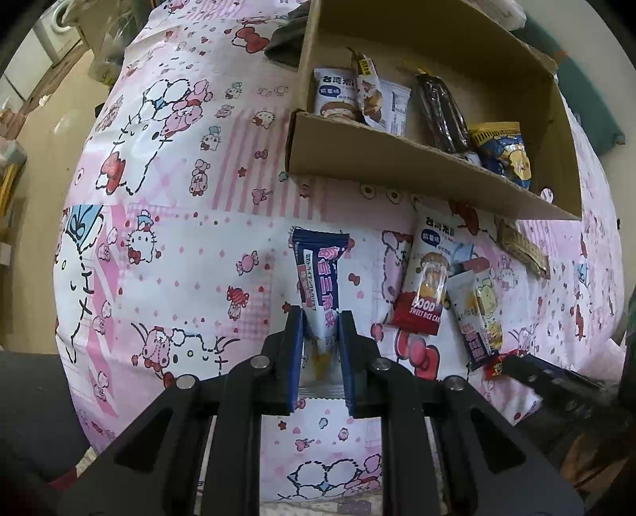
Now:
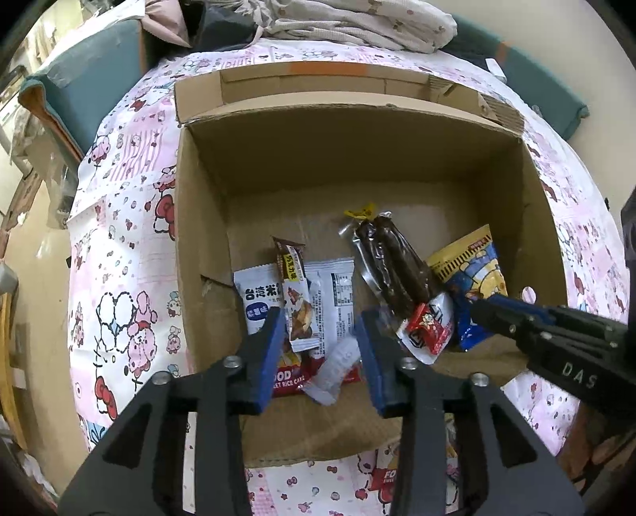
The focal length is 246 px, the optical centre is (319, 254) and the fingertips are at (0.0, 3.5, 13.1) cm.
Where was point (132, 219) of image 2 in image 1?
[209, 37]
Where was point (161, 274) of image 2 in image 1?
[230, 69]
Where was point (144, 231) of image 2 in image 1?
[219, 44]
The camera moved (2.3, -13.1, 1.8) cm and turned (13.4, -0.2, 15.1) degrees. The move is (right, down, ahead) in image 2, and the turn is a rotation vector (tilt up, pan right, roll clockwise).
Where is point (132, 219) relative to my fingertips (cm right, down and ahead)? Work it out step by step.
In image 1: (209, 37)
Lens distortion: too large to triangulate
Estimated depth ≈ 21.9 cm
Right of the camera ≈ -21.4 cm
Down from the camera ≈ -4.0 cm
From the fingertips = (right, down, depth) - fingertips = (-21.4, -4.0, 21.9) - (0.0, 3.5, 13.1) = (-21.4, -7.5, 8.8) cm
Between the fingers? no
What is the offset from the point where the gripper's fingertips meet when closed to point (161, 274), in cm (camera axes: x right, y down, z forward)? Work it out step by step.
In image 1: (230, 69)
Lens distortion: too large to triangulate
Estimated depth ≈ 20.3 cm
Right of the camera ≈ -15.4 cm
Down from the camera ≈ 2.0 cm
From the fingertips = (right, down, depth) - fingertips = (-15.4, 2.0, 20.3) - (0.0, 3.5, 13.1) = (-15.4, -1.5, 7.2) cm
Between the fingers? no
